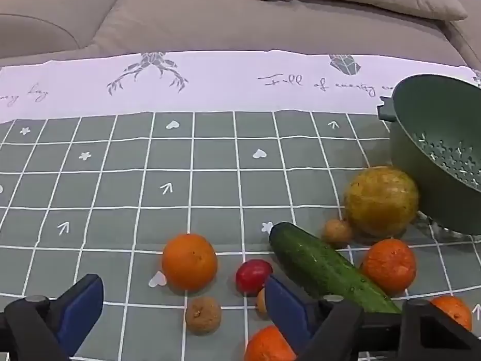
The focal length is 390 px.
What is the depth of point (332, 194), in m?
0.365
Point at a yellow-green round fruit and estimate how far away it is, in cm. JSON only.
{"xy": [381, 199], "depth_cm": 29.0}
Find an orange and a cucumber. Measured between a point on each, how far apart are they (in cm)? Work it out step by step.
Orange: at (188, 258), depth ≈ 29.1 cm
Cucumber: at (306, 258), depth ≈ 28.6 cm
Offset across the image ≈ 9.2 cm
Depth offset = 29.1 - 28.6 = 0.5 cm
Total distance = √(offset across the image² + depth offset²) = √(9.2² + 0.5²) = 9.2 cm
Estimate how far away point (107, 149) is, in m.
0.434
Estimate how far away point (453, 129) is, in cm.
38.9
